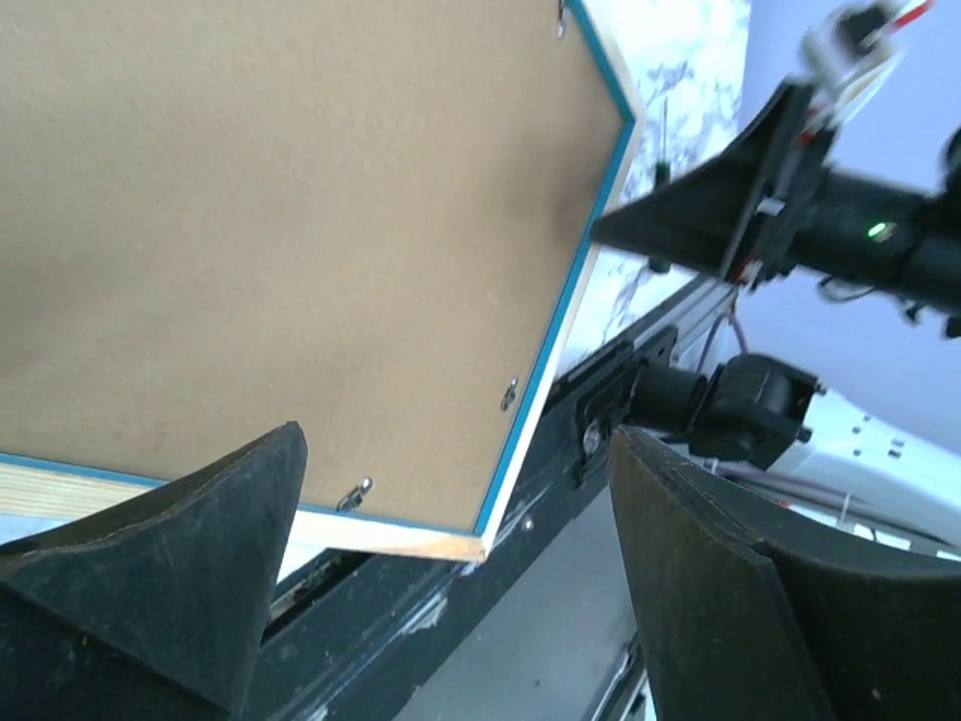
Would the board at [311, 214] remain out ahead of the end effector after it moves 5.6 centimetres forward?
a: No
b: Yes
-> b
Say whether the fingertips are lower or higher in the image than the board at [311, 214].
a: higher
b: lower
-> b
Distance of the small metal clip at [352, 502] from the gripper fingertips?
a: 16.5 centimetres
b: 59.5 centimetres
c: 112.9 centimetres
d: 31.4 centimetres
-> a
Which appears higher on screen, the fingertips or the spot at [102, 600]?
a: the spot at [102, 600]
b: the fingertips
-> b
